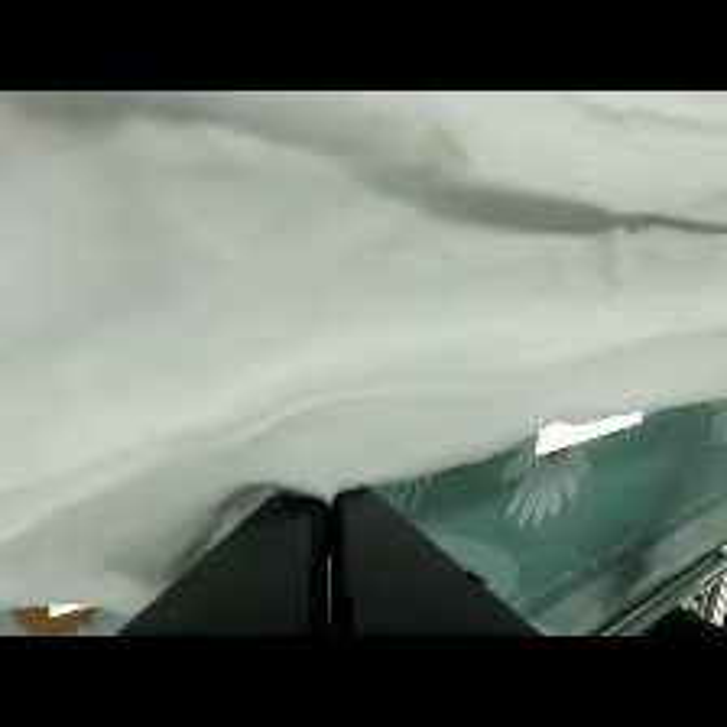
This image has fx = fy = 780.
The surface at (x=692, y=468) is at a depth of 646 millimetres.
In this image, the depth of the surface at (x=611, y=592) is roughly 594 millimetres.
In camera coordinates, the surface at (x=650, y=511) has a depth of 605 millimetres.
The surface at (x=582, y=611) and the surface at (x=644, y=585) are 107 millimetres apart.
Measured from the camera, the surface at (x=524, y=459) is 448 millimetres away.
The surface at (x=582, y=611) appears at a camera distance of 566 millimetres.
Relative to the camera, the surface at (x=644, y=585) sits at a depth of 642 millimetres.
The distance between the lens and the surface at (x=624, y=423) is 528 millimetres.
